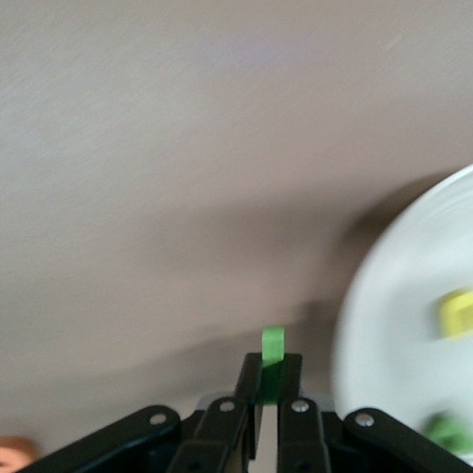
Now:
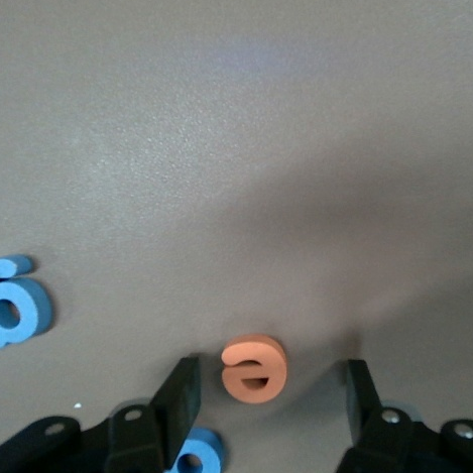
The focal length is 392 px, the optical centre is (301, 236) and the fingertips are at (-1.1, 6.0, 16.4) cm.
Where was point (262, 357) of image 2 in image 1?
[2, 459]
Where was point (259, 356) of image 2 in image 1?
out of view
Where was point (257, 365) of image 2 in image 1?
out of view
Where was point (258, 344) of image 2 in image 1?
out of view
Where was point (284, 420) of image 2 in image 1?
out of view
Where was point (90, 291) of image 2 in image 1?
out of view
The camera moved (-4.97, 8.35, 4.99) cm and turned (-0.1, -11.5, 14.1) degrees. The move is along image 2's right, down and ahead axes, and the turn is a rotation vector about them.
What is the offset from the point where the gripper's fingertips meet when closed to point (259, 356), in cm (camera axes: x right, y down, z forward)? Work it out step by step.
Match in image 1: out of view, so can't triangulate
Depth ≈ 14.7 cm
Right of the camera = (x - centre x) · depth / focal length = (259 - 301) · 14.7 / 392 = -1.6 cm
Down from the camera = (y - centre y) · depth / focal length = (356 - 236) · 14.7 / 392 = 4.5 cm
From the fingertips = (right, down, depth) - fingertips = (-1.6, 4.5, 14.7) - (-1.1, 6.0, 16.4) = (-0.5, -1.5, -1.7) cm
If I closed now, would that point be between the fingertips? maybe
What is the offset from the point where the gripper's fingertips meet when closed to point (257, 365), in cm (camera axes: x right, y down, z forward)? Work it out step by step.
Match in image 1: out of view, so can't triangulate
Depth ≈ 14.9 cm
Right of the camera = (x - centre x) · depth / focal length = (257 - 301) · 14.9 / 392 = -1.7 cm
Down from the camera = (y - centre y) · depth / focal length = (365 - 236) · 14.9 / 392 = 4.9 cm
From the fingertips = (right, down, depth) - fingertips = (-1.7, 4.9, 14.9) - (-1.1, 6.0, 16.4) = (-0.6, -1.1, -1.5) cm
If I closed now, would that point be between the fingertips? maybe
